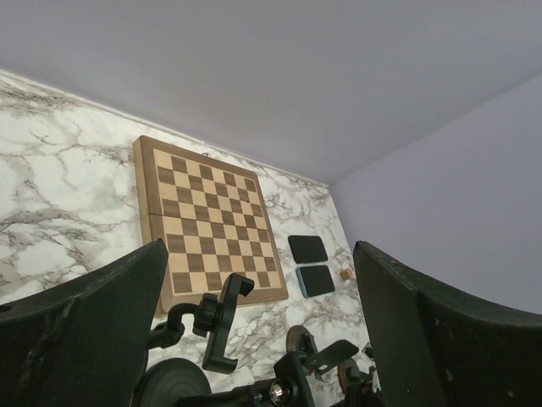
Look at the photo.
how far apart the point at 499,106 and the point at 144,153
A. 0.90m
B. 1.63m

A. 0.90m

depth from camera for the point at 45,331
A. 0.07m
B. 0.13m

A. 0.07m

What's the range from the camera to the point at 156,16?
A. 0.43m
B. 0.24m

A. 0.43m

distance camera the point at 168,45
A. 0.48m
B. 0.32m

A. 0.48m

